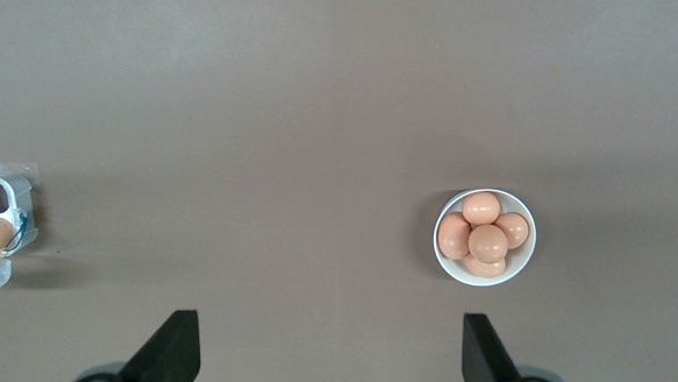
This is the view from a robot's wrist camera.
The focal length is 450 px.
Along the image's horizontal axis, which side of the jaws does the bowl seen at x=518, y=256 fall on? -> Right
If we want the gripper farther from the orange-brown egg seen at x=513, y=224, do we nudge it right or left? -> Left
